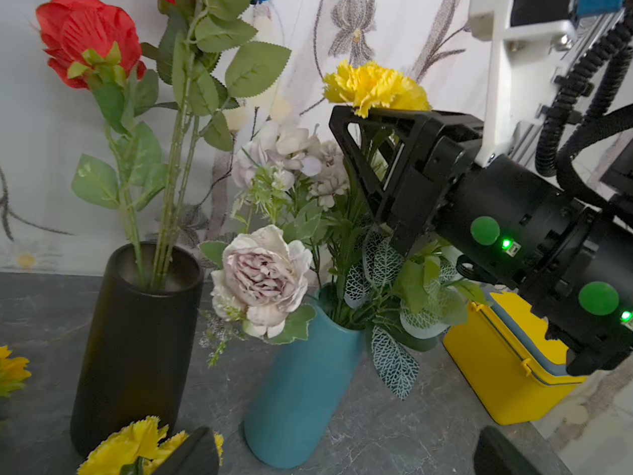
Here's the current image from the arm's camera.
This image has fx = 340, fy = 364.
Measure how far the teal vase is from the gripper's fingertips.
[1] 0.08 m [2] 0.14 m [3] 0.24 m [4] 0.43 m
3
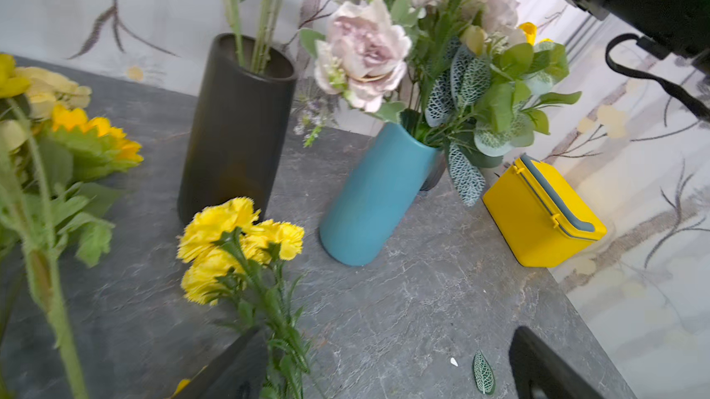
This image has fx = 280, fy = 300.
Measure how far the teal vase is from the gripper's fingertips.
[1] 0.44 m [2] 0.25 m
2
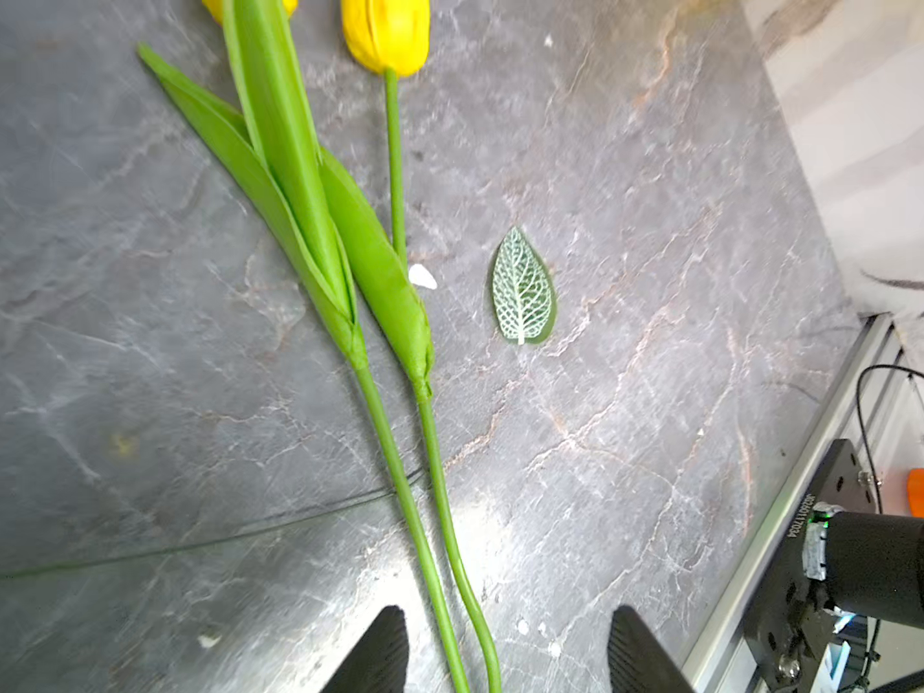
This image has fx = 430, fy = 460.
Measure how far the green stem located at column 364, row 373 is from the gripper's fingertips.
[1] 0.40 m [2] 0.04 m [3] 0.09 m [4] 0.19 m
3
